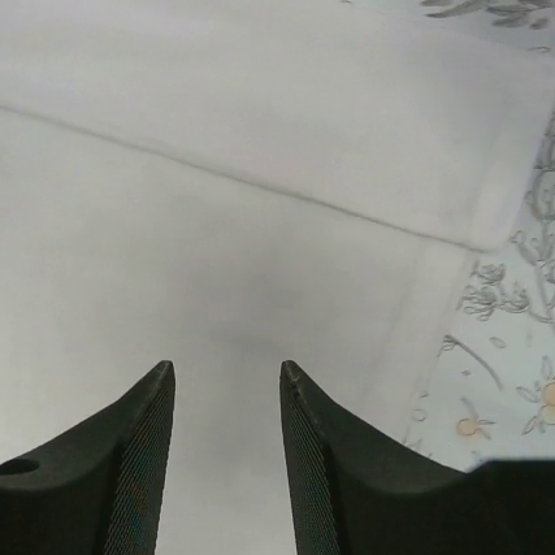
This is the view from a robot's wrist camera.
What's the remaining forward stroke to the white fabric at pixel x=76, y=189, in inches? 4.8 inches
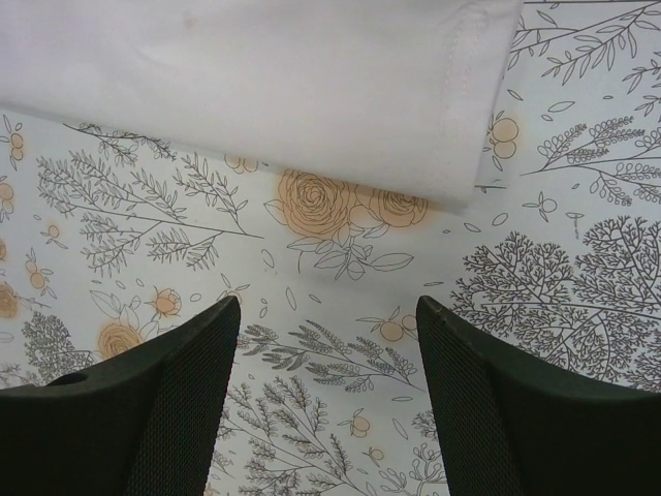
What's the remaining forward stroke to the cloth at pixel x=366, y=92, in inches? 3.5 inches
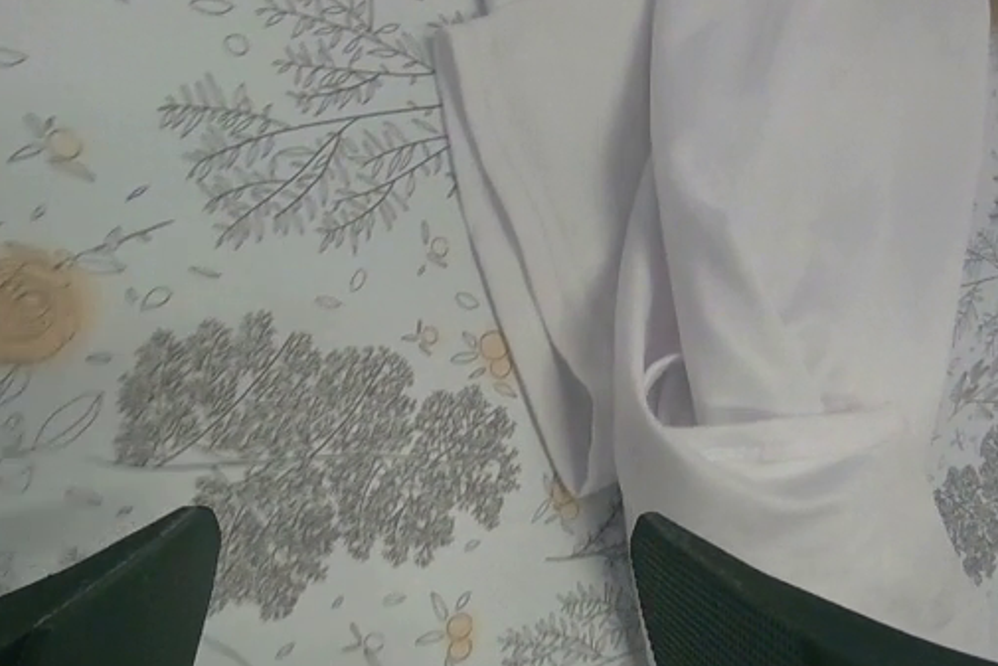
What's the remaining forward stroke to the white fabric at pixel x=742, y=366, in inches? 3.9 inches
